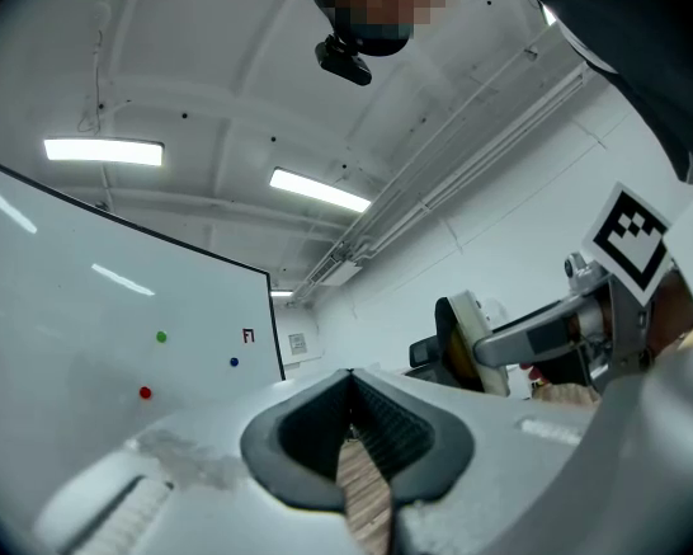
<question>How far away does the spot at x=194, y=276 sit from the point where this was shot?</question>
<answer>566 mm</answer>
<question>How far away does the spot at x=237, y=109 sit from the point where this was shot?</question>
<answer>1443 mm</answer>
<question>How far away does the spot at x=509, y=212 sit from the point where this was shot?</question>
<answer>1960 mm</answer>
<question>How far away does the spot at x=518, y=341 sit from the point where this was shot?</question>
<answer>118 mm</answer>
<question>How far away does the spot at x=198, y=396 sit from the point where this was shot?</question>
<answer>417 mm</answer>
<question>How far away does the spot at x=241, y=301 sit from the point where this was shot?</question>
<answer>706 mm</answer>
